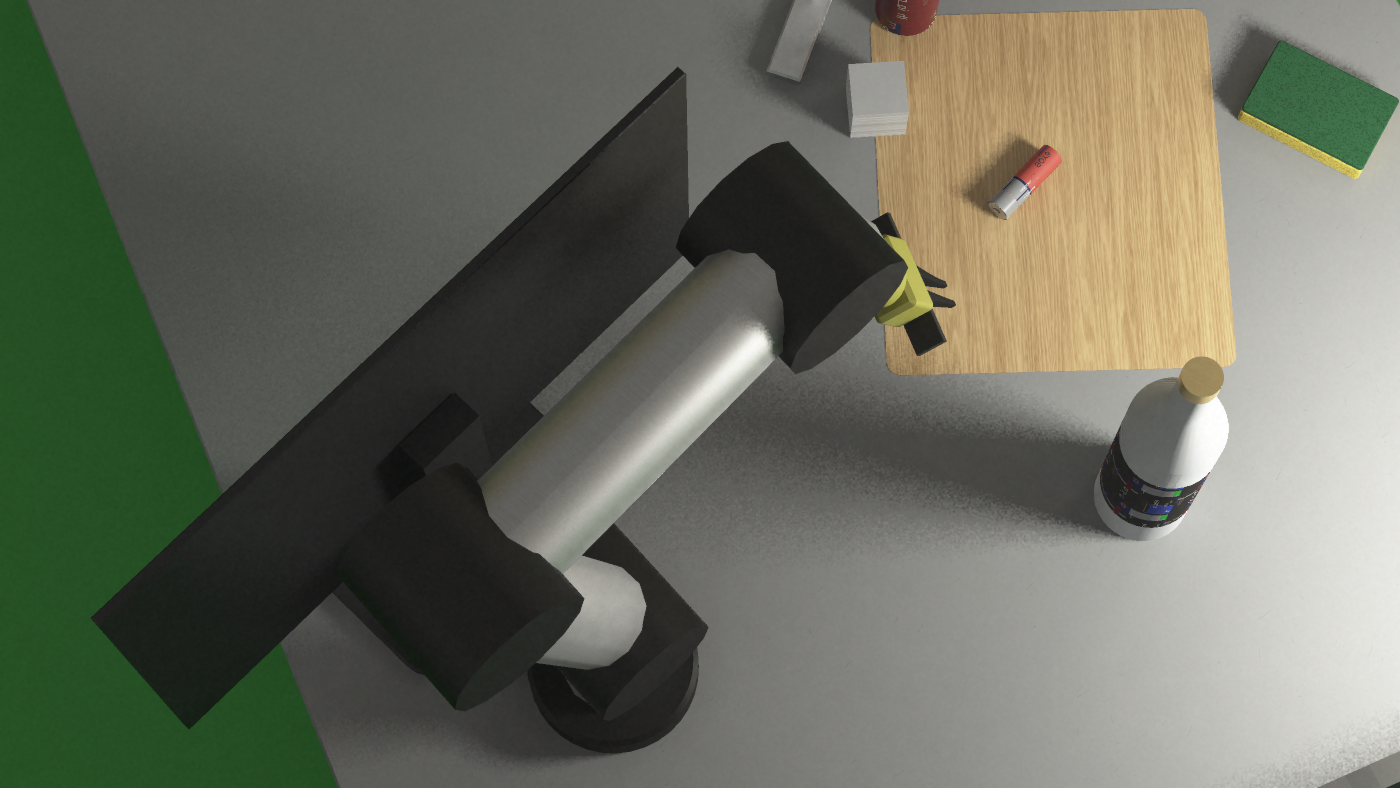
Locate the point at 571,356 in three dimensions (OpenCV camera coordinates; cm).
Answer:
(-9.9, -2.9, 218.5)

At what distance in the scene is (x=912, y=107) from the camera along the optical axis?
238.8 cm

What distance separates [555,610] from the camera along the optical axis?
5.524ft

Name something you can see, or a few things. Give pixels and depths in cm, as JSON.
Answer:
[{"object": "battery", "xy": [1024, 182], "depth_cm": 234.4}, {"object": "monitor", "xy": [410, 414], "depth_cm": 198.0}]

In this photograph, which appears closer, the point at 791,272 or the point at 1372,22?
the point at 791,272

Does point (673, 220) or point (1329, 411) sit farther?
point (1329, 411)

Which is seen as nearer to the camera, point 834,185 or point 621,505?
point 621,505

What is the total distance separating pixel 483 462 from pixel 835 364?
35.3 centimetres

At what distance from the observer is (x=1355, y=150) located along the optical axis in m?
2.35

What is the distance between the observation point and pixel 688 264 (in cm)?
234.5

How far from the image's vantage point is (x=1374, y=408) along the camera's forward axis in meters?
2.31

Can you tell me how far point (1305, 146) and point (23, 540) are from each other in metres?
1.37

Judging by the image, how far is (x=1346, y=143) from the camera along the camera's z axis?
2349 mm

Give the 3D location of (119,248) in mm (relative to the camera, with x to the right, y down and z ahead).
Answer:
(-618, -155, 3027)

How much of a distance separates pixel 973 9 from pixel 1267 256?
326 mm

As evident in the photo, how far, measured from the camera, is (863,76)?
234.7cm

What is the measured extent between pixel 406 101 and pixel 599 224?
0.45 m

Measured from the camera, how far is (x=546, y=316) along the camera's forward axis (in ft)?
6.76
